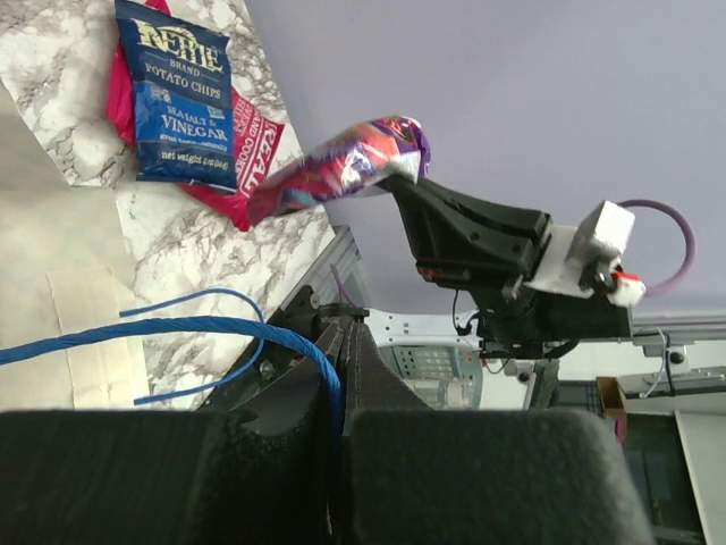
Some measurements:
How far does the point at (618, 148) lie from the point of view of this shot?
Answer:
69.5 centimeters.
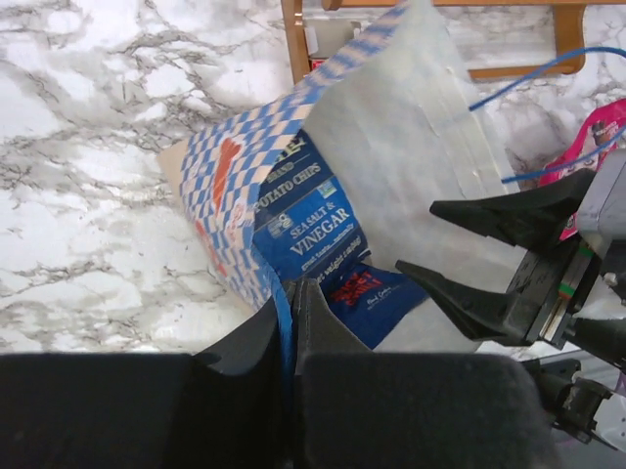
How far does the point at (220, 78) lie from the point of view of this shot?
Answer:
49.5 centimeters.
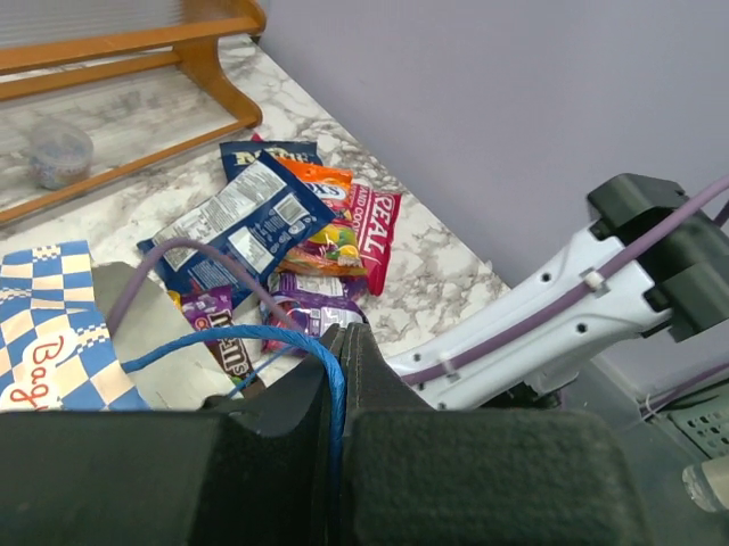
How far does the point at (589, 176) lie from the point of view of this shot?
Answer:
68.7 centimeters.
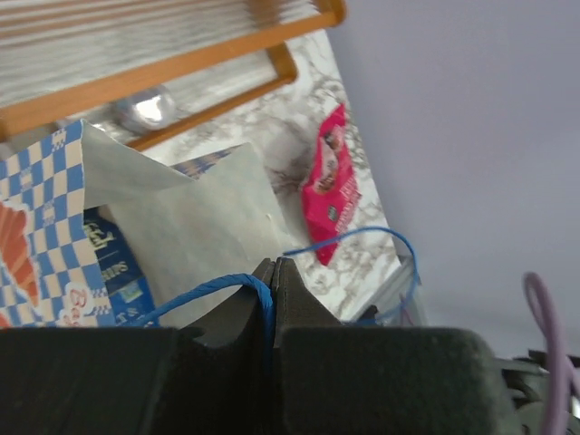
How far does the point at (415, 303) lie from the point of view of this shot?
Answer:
94.9 centimeters.
